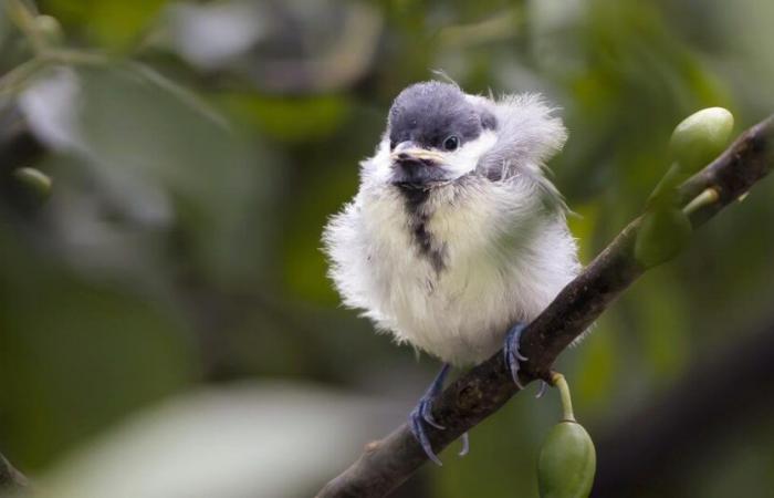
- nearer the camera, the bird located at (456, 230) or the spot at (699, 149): the spot at (699, 149)
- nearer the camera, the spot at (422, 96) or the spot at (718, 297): the spot at (422, 96)
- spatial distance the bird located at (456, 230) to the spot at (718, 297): 0.147 metres
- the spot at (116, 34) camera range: 0.506 metres
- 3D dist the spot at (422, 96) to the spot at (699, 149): 0.172 metres
